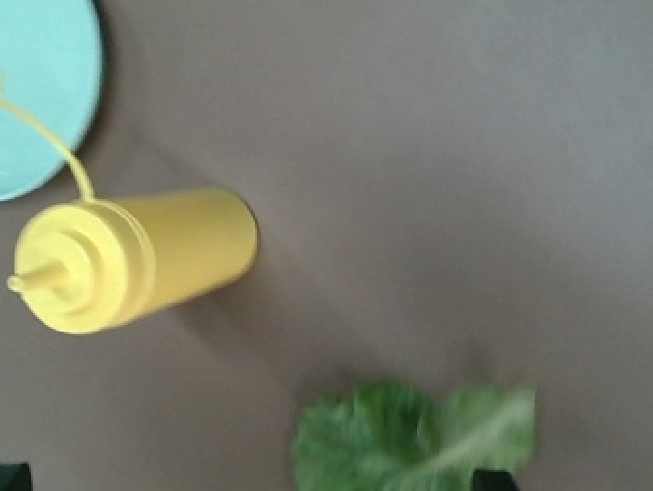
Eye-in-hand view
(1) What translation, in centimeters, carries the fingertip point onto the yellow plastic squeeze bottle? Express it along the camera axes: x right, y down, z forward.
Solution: -8.5, -3.7, 17.9
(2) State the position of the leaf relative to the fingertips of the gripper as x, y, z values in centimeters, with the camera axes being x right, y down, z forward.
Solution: 5.9, 9.1, 29.2
